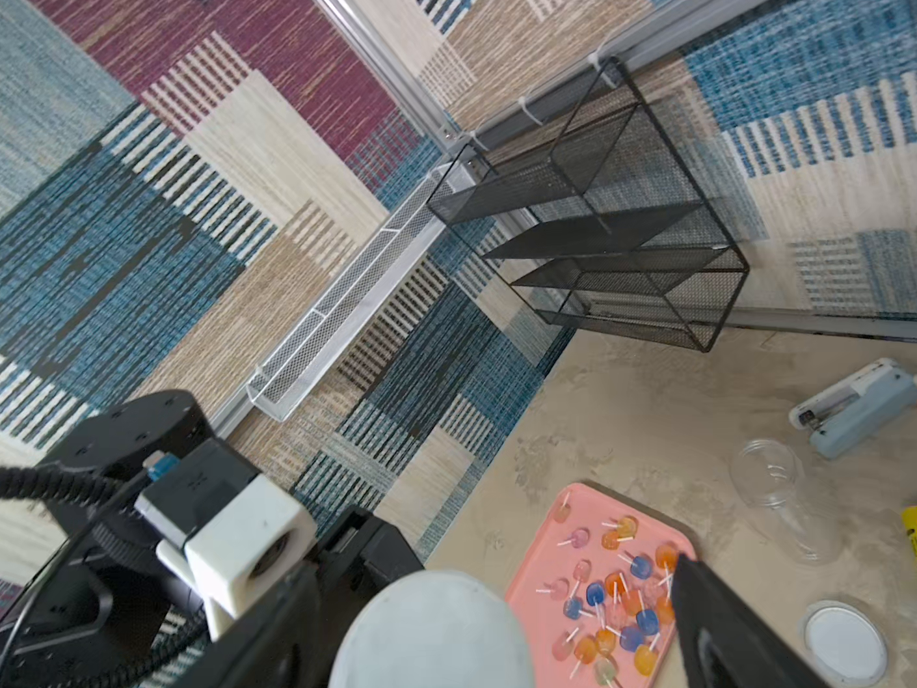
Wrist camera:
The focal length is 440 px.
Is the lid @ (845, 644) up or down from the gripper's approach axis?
down
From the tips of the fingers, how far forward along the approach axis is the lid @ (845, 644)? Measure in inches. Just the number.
6
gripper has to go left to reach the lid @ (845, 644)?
nope
